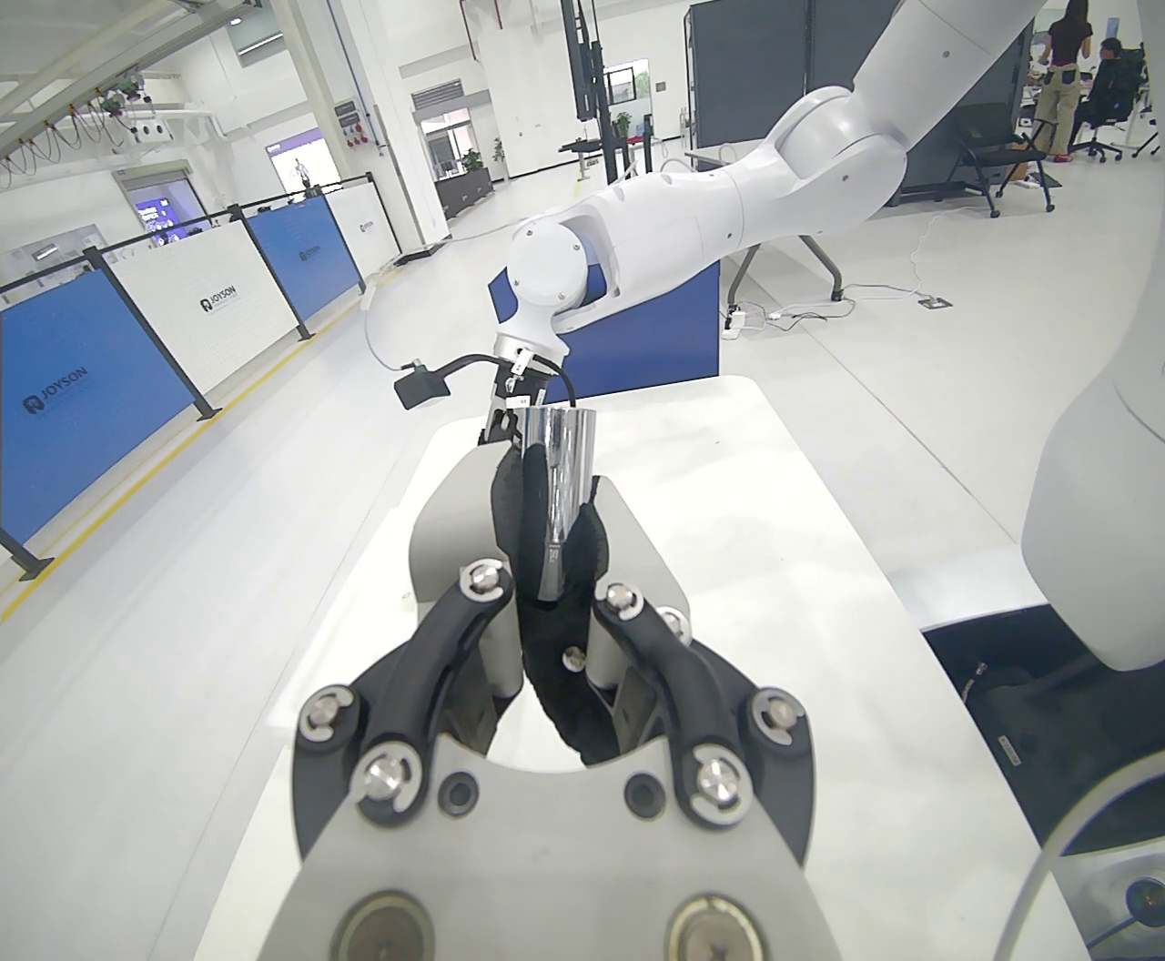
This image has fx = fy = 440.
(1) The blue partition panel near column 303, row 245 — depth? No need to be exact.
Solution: Looks like 4.08 m.
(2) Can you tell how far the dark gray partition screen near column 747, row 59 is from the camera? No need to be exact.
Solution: It's 2.97 m away.
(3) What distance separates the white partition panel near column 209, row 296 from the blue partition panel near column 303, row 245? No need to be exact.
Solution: Roughly 1.32 m in a straight line.
